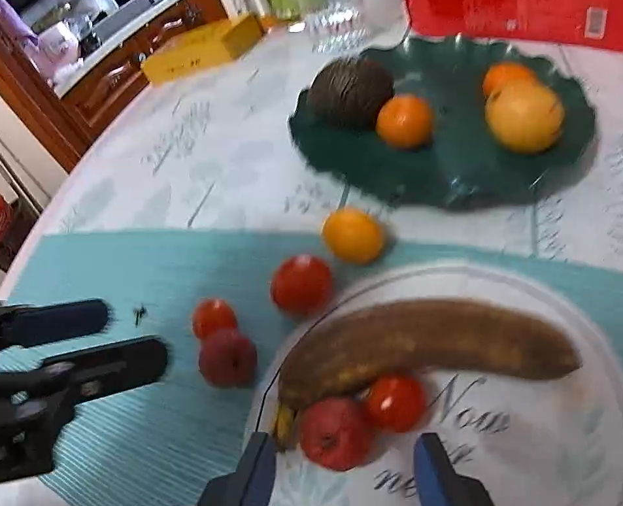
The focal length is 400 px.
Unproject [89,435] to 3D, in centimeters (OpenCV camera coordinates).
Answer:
(-16.0, 11.8, 22.8)

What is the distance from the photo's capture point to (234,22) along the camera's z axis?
0.540m

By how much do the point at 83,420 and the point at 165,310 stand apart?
0.103 meters

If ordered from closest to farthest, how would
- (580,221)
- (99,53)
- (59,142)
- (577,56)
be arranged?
(580,221)
(577,56)
(59,142)
(99,53)

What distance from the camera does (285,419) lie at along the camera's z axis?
7.04 inches

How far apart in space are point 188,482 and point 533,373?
187 mm

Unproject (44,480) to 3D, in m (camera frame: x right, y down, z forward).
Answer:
(-0.212, 0.157, 0.218)

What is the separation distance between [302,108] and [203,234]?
13.2 cm

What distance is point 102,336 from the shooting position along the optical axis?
27.9 centimetres

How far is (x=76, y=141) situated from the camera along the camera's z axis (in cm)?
114.6

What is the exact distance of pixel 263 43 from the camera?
55.5 centimetres

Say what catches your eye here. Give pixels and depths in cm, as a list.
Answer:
- green fruit plate [446,170]: 25.7 cm
- brown banana [428,342]: 16.3 cm
- red apple [336,431]: 15.5 cm

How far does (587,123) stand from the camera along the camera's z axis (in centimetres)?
22.8

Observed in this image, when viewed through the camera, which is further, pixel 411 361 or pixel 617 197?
pixel 617 197

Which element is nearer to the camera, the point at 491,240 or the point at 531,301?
the point at 531,301

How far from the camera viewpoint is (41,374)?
0.338ft

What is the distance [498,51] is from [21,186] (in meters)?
1.558

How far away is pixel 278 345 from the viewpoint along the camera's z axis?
0.222 metres
